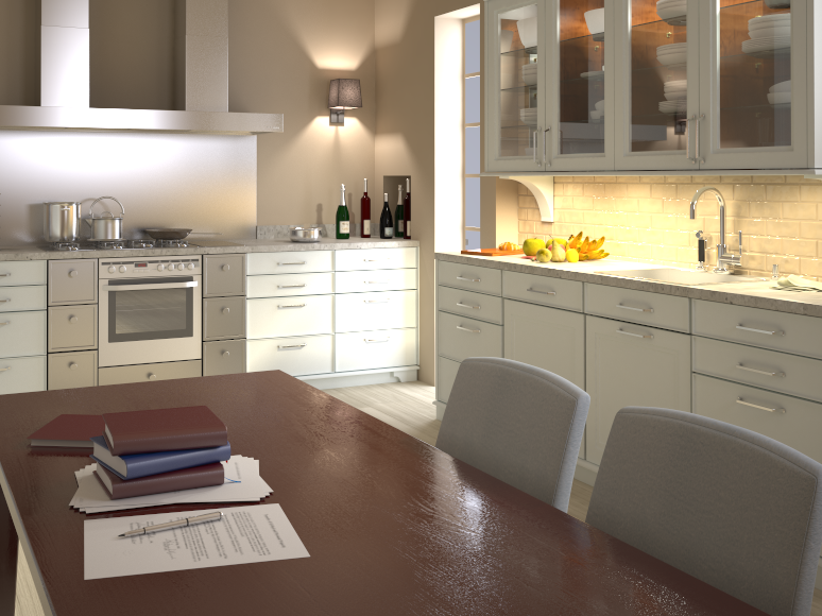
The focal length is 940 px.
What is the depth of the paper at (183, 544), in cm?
130.8
